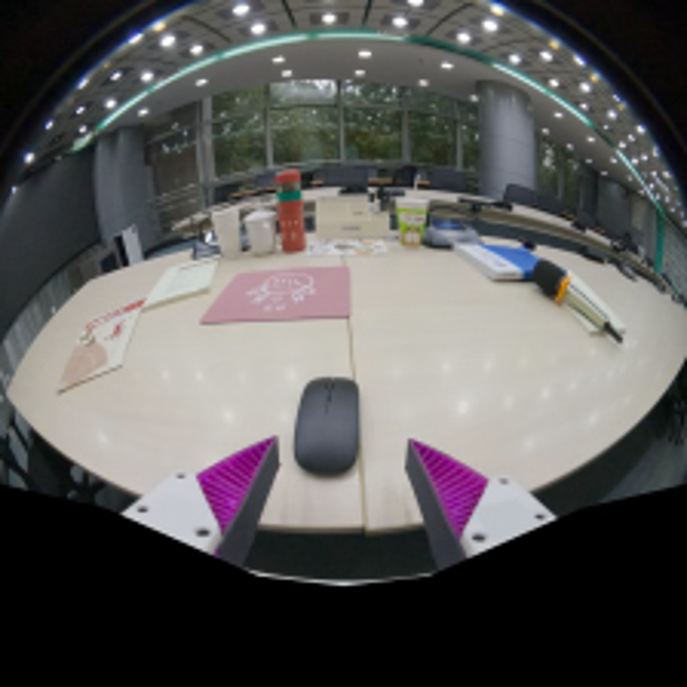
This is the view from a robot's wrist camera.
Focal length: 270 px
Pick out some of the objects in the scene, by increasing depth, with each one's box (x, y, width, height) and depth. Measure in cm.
- black computer mouse: [294, 377, 65, 98]; 22.1 cm
- pink mouse pad: [202, 267, 148, 58]; 48.0 cm
- red bottle: [276, 169, 31, 82]; 56.6 cm
- blue book: [485, 245, 55, 34]; 58.4 cm
- white mug: [212, 205, 30, 56]; 60.1 cm
- green and white cup: [396, 196, 33, 52]; 60.8 cm
- white mug: [245, 212, 31, 43]; 61.9 cm

